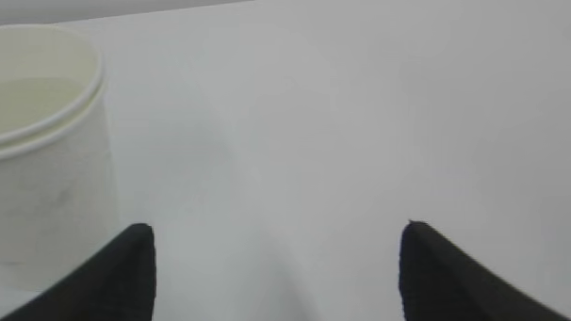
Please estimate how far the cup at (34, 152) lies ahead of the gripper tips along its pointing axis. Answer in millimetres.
around 29 millimeters

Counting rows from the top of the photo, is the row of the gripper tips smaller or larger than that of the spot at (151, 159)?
larger

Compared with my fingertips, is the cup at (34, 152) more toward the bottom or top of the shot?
top

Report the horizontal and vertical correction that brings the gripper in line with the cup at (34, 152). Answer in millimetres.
left 74 millimeters, up 17 millimeters

